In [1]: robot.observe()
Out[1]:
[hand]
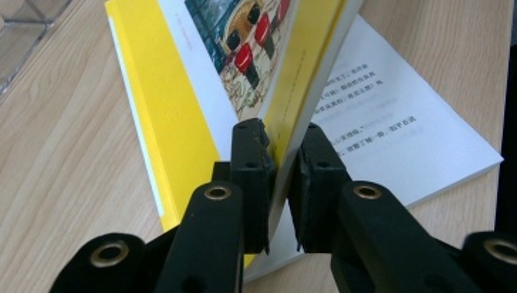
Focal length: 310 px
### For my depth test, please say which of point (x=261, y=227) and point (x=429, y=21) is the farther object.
point (x=429, y=21)

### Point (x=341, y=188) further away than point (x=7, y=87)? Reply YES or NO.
NO.

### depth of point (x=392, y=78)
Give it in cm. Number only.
17.3

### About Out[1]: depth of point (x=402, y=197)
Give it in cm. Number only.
13.9

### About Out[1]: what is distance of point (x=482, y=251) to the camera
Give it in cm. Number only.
5.8

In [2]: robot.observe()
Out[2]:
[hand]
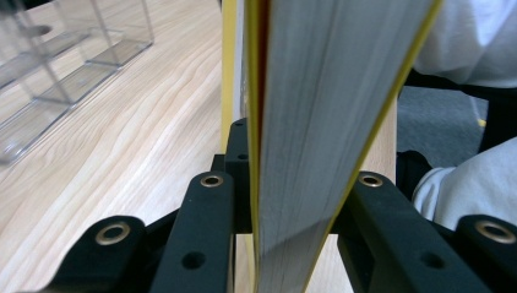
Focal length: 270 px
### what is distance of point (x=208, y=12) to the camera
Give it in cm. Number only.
45.5

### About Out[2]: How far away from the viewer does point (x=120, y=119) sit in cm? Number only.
25.9

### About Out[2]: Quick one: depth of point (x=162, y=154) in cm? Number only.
22.9

